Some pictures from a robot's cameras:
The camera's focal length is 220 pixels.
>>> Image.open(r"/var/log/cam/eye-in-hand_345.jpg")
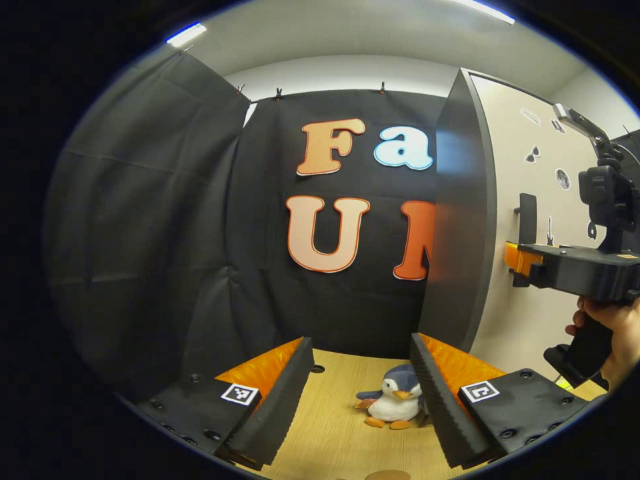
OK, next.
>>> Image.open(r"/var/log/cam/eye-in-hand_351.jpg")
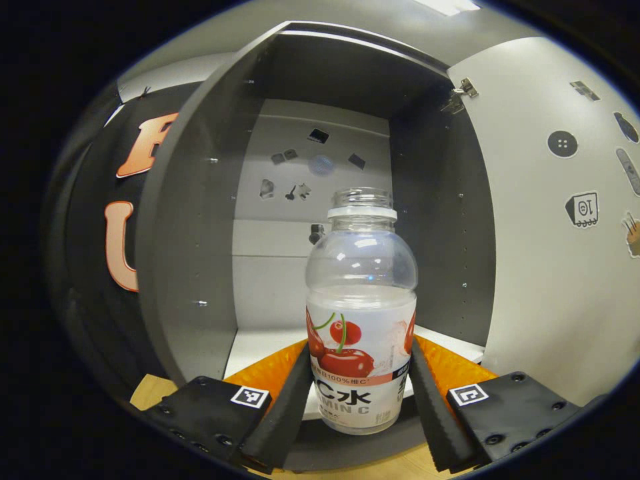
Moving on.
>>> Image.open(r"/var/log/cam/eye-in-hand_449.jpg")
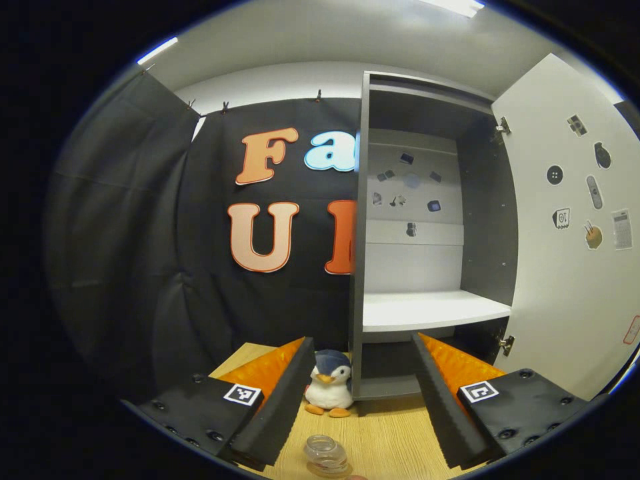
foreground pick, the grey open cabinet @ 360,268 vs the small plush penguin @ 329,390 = grey open cabinet
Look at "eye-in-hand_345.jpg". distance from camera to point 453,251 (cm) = 41.9
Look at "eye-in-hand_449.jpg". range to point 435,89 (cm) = 34.9
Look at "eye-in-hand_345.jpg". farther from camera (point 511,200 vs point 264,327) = point 264,327
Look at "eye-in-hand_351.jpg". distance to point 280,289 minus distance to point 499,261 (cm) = 21.5
